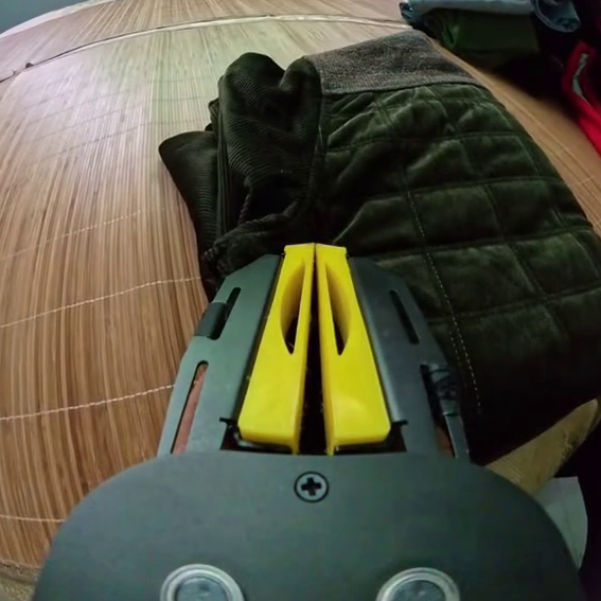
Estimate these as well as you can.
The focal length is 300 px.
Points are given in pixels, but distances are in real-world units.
The direct distance between the point at <102, 416> and the point at <240, 207> works out to 21 cm.
Relative to the point at <102, 416>, the point at <525, 86> is further back by 46 cm.
The estimated depth of the point at <66, 302> from the camera is 25 cm.
